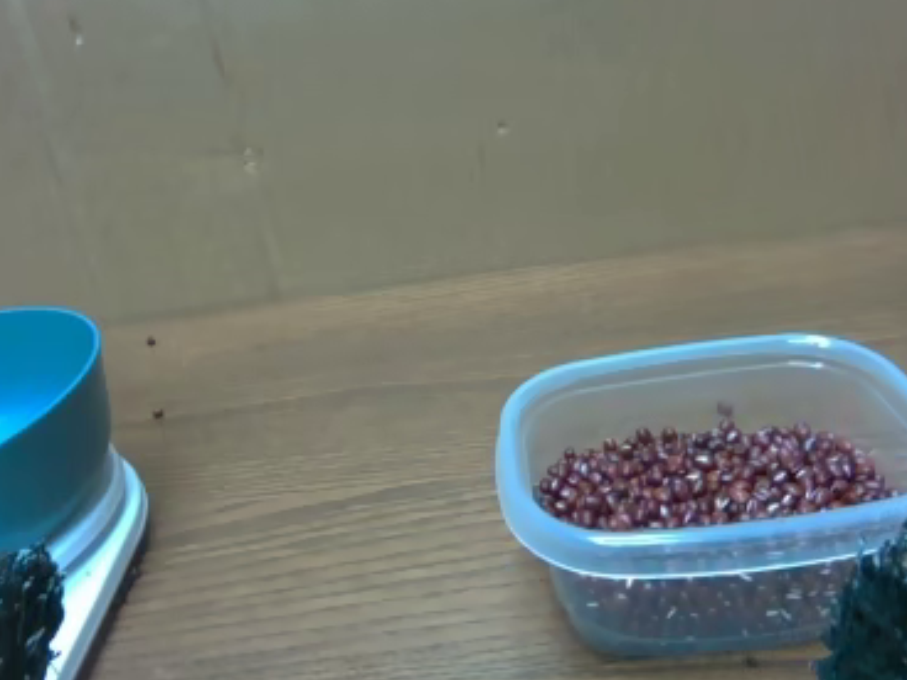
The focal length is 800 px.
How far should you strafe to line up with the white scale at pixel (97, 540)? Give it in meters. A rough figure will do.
My estimate is 0.16 meters left.

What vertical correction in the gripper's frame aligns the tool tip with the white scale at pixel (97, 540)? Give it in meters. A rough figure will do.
Shift 0.18 meters down.

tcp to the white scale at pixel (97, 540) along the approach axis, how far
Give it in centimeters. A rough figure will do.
Around 21 centimeters to go.

